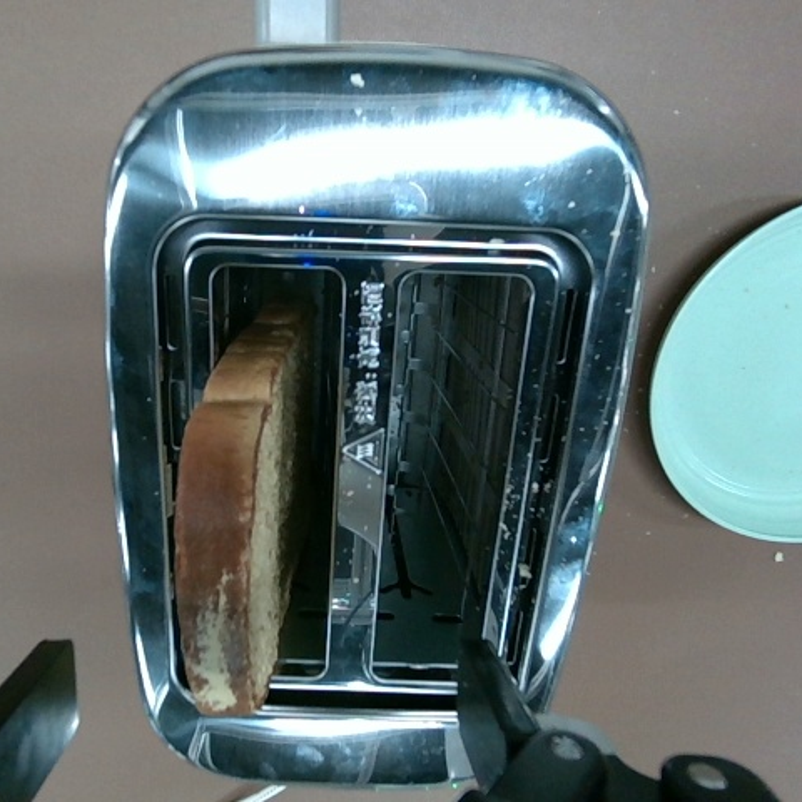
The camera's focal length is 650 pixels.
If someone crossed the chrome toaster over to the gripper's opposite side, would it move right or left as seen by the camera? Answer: Left.
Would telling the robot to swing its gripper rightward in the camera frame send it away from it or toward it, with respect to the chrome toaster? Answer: Toward it.
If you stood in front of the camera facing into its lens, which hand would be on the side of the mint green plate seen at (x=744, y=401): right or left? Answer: Left.
